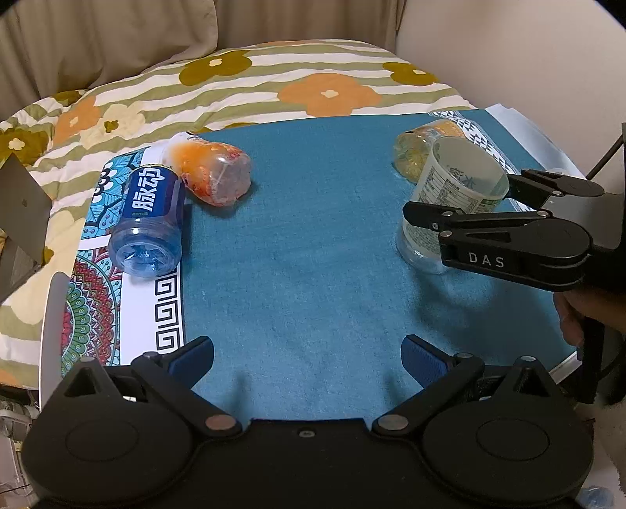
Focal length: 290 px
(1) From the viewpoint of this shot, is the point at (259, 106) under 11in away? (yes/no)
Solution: no
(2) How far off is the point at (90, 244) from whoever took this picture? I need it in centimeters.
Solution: Maybe 24.9cm.
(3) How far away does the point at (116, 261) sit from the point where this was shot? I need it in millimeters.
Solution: 201mm or so.
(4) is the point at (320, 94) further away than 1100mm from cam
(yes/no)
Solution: no
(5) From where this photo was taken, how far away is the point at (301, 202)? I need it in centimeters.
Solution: The camera is 28.2cm from the point at (301, 202).
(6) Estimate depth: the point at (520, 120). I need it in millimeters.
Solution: 371mm.
